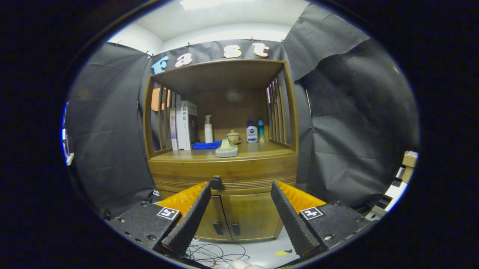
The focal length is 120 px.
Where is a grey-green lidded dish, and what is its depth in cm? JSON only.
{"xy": [226, 149], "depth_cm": 38.4}
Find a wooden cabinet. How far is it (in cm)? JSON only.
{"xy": [222, 175], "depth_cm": 36.5}
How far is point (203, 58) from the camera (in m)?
0.962
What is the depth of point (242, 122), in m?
0.708
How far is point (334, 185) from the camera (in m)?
0.575
